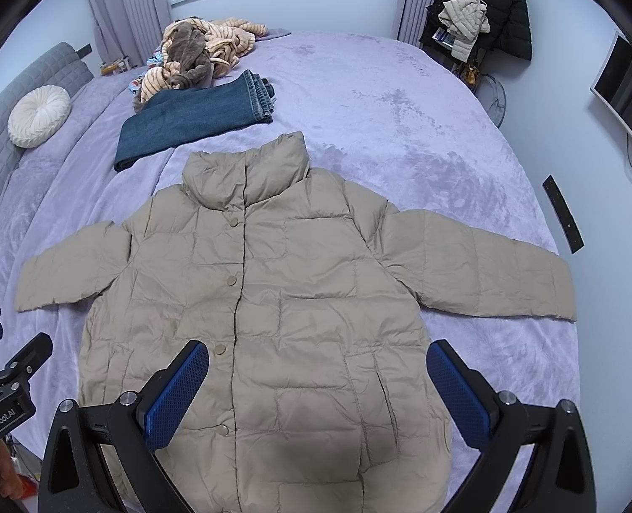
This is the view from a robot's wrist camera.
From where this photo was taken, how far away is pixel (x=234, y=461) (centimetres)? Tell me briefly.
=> Relative to the camera, pixel (x=234, y=461) sits at a depth of 22.4 cm.
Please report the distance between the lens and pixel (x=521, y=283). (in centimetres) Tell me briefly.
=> The distance between the lens and pixel (x=521, y=283) is 34.7 cm.
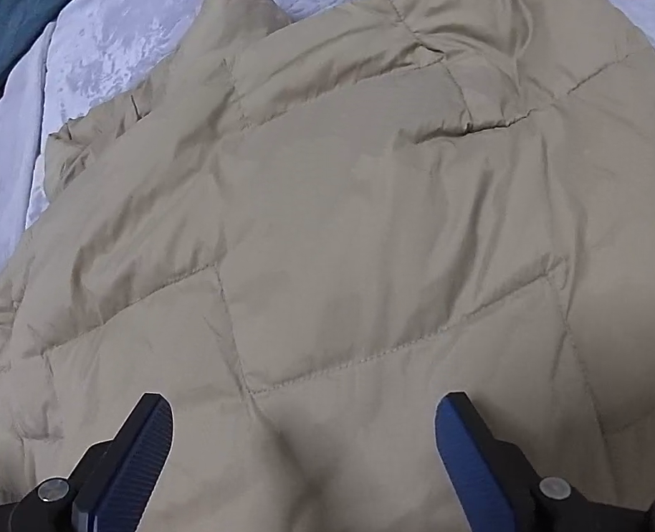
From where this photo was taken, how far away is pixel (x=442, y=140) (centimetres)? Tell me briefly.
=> Relative to the camera, pixel (x=442, y=140) sits at a depth of 15.5 cm.
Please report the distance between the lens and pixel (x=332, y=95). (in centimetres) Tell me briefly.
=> The distance between the lens and pixel (x=332, y=95) is 18.4 cm.
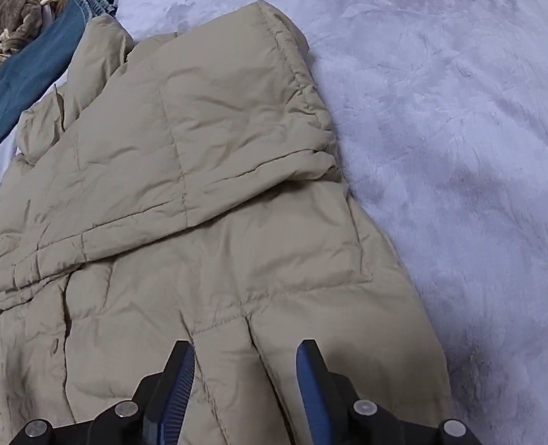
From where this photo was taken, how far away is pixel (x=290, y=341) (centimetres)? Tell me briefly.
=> Relative to the camera, pixel (x=290, y=341) sits at a depth of 15.7 cm.
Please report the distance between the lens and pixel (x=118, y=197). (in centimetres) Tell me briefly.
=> The distance between the lens and pixel (x=118, y=197) is 21.1 cm.
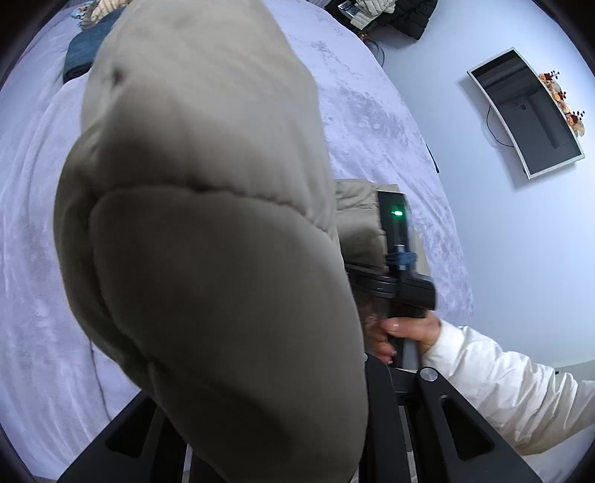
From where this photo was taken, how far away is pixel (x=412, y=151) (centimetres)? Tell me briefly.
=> Relative to the camera, pixel (x=412, y=151) sits at a depth of 58.1 cm.
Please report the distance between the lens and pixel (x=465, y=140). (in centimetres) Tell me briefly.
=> The distance between the lens and pixel (x=465, y=140) is 100.3 cm.
